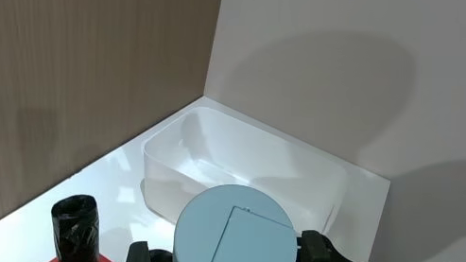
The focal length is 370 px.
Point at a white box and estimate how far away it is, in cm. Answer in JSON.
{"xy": [207, 149], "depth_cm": 74.0}
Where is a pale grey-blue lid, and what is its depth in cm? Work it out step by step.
Pixel: (234, 244)
Edge pixels: (174, 251), (296, 251)
Apparent span = 296 - 174 = 122 px
True span ≈ 5.5 cm
Depth = focal length · true span / apparent span = 370 · 5.5 / 122 = 16.7 cm
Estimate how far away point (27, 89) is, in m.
0.50
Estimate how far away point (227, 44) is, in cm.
88.7
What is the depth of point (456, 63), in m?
0.66
